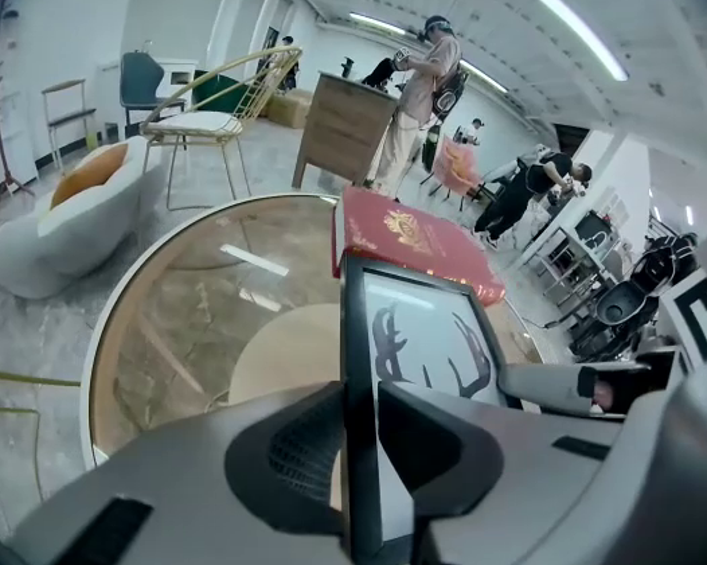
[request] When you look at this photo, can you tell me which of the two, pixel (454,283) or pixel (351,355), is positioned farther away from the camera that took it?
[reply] pixel (454,283)
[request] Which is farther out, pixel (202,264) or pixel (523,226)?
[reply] pixel (523,226)
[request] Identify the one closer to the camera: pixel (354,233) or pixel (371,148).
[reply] pixel (354,233)
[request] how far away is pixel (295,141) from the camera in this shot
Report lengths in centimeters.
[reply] 222
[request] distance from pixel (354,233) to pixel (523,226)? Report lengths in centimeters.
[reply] 357
